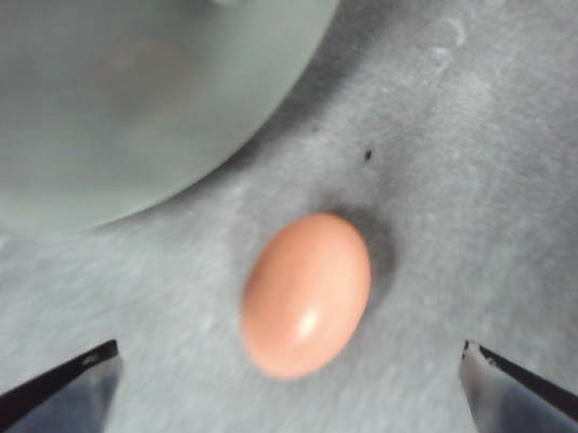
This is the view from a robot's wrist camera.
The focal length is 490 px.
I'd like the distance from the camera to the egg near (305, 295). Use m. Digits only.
0.163
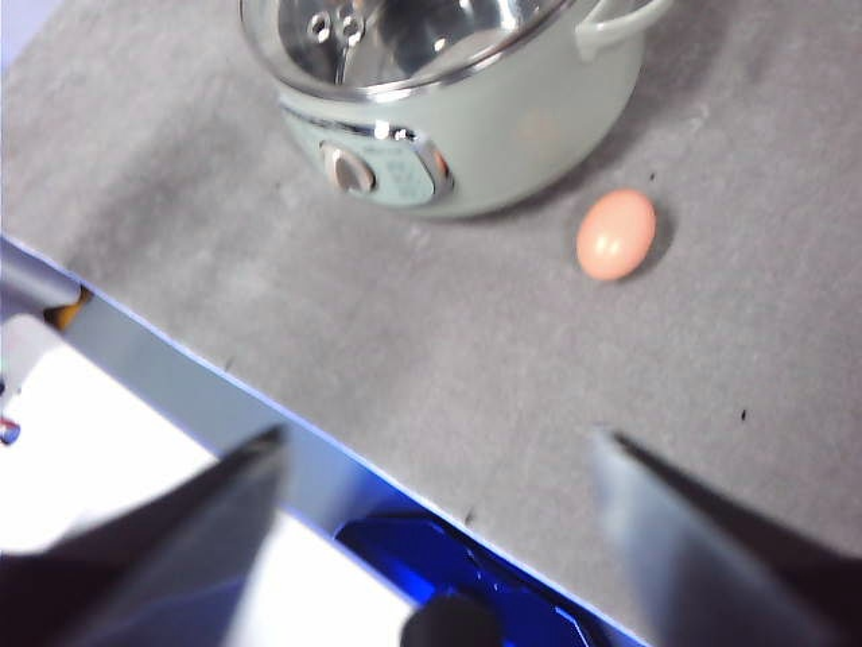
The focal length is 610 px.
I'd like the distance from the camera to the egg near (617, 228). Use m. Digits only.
0.360
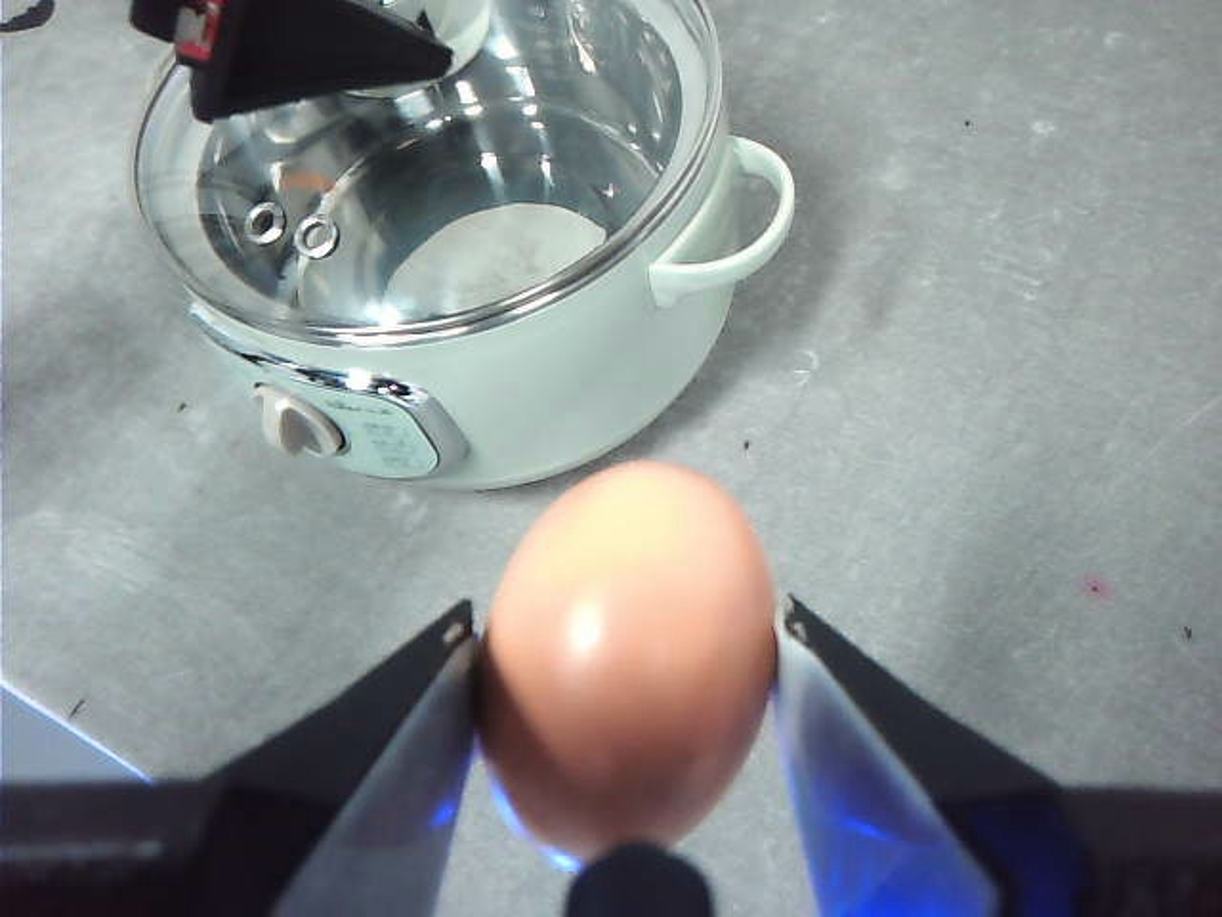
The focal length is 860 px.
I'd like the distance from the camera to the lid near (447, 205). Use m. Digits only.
0.476
